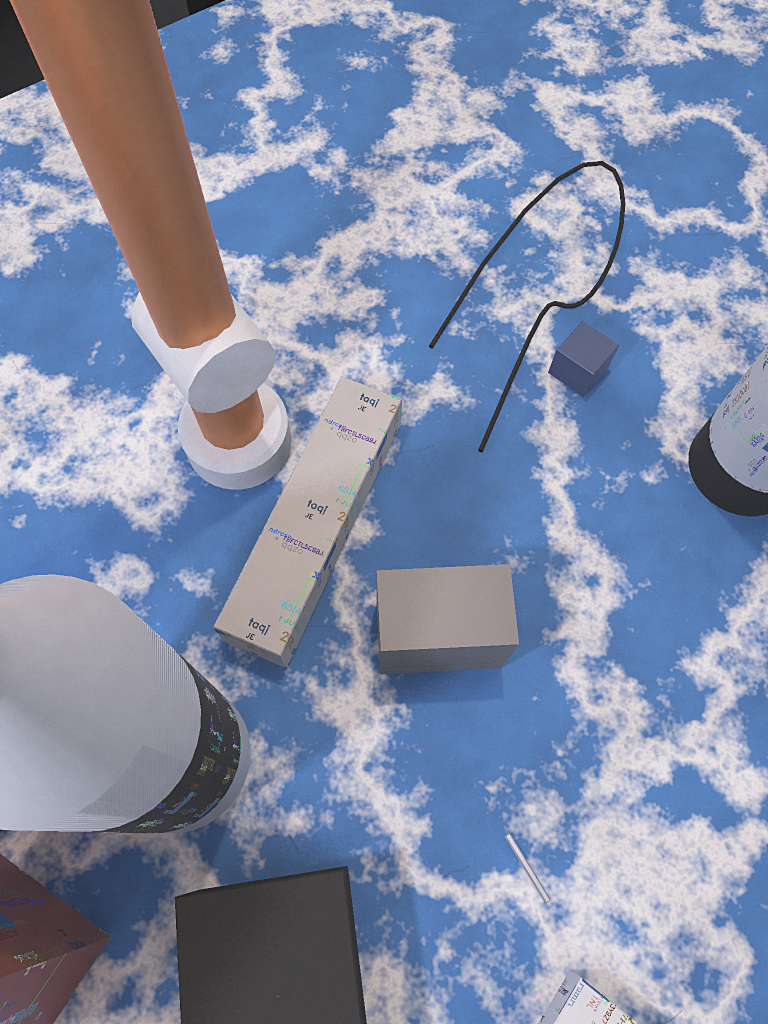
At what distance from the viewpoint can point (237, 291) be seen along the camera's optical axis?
0.63 metres

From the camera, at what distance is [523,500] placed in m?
0.57

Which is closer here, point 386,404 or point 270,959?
point 270,959

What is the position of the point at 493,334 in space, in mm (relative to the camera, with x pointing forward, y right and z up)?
(618, 82, 133)

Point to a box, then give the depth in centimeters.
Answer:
(310, 523), 52.0 centimeters

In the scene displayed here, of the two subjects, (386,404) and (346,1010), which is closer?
(346,1010)

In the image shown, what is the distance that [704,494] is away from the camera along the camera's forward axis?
570 millimetres

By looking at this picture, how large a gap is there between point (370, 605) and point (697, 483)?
242 millimetres

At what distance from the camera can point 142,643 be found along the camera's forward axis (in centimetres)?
29.1

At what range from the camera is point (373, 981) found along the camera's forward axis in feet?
1.51

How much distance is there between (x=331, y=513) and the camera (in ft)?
1.72

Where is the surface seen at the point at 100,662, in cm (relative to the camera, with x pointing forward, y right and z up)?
(26.9, -9.2, -4.9)

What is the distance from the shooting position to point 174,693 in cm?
31.5

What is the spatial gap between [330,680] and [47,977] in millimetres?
214

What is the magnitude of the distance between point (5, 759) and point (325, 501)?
0.30 metres

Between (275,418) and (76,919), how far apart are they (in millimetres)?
318

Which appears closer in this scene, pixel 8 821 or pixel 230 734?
pixel 8 821

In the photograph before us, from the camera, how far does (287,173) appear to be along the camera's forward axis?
0.67 m
